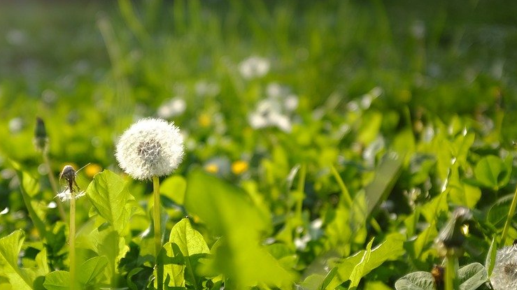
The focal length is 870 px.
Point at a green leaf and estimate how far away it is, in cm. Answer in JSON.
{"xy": [110, 198], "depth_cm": 52.1}
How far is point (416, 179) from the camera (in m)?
0.708
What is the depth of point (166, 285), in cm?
51.9
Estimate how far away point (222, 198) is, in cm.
38.9
